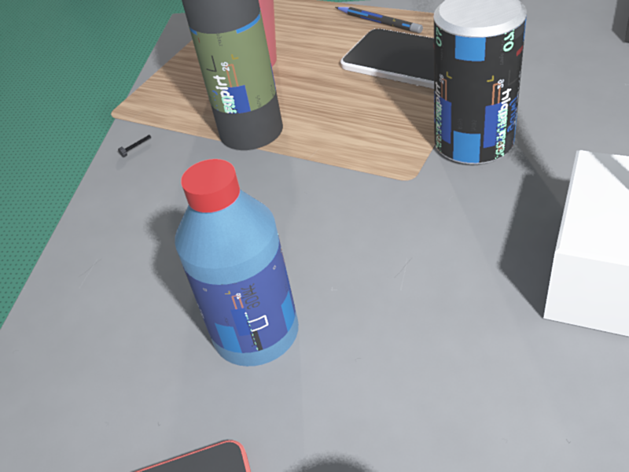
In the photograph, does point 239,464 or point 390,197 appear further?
point 390,197

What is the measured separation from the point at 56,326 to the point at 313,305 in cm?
18.8

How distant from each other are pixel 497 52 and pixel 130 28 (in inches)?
93.33

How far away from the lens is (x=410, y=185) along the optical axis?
550 mm

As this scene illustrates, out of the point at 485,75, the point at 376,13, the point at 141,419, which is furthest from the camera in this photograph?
the point at 376,13

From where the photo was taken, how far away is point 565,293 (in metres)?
0.42

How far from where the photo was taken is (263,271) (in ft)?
1.28

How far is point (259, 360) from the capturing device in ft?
1.44

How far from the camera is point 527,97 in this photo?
614mm

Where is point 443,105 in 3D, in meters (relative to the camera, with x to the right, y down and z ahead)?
(0.101, -0.102, 0.530)

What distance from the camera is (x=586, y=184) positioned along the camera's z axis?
1.410ft

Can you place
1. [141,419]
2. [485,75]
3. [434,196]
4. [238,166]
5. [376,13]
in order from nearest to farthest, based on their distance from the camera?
1. [141,419]
2. [485,75]
3. [434,196]
4. [238,166]
5. [376,13]

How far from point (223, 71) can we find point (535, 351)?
324mm

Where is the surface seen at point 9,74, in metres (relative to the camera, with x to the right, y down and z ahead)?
(-1.106, -0.586, 2.460)

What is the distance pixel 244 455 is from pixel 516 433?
0.16 metres

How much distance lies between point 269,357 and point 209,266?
93mm

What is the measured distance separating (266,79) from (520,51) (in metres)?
0.21

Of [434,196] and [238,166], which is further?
[238,166]

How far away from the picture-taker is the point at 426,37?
695 mm

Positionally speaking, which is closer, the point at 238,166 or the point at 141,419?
the point at 141,419

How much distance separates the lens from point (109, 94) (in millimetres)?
2267

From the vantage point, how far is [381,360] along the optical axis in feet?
1.42

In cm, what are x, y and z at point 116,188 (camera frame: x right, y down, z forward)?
(-17.4, -4.2, 59.7)
